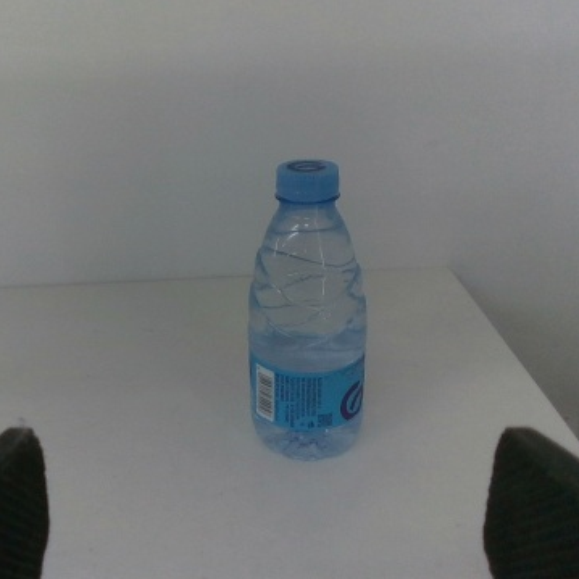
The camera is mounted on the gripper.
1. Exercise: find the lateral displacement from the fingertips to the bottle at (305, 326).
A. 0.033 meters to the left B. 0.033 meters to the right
B. 0.033 meters to the right
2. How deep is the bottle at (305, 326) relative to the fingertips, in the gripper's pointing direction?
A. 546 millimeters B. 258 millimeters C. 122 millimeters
B. 258 millimeters
